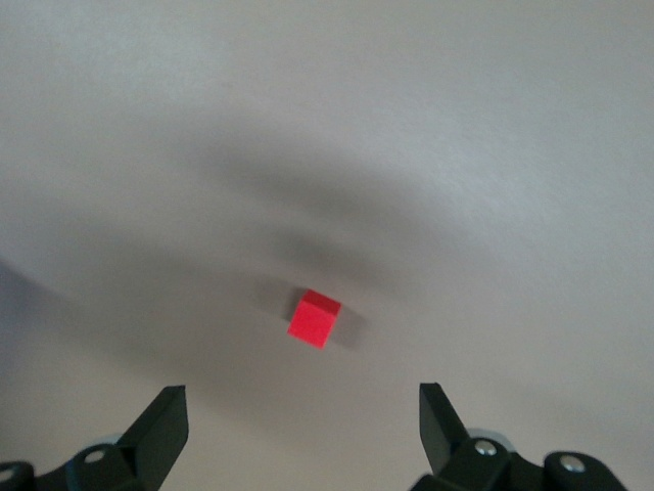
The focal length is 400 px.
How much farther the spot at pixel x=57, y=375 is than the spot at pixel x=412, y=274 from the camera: 92 millimeters.
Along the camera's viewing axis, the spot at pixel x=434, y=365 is 365 millimeters out.
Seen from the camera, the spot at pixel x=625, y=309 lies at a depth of 326 millimeters.
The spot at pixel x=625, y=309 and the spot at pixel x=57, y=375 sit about 577 millimeters from each other.
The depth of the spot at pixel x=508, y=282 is 339 millimeters.
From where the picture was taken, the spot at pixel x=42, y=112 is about 387 millimeters away.
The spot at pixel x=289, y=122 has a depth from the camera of 347 millimeters.
